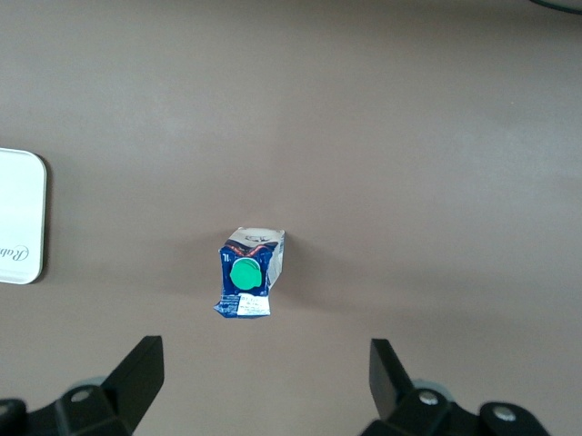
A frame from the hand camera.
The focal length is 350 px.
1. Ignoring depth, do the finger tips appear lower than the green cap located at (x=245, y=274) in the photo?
yes
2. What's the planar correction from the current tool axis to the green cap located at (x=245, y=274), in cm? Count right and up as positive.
-4.2, -3.3
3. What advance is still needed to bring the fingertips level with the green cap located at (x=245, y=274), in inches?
9.6
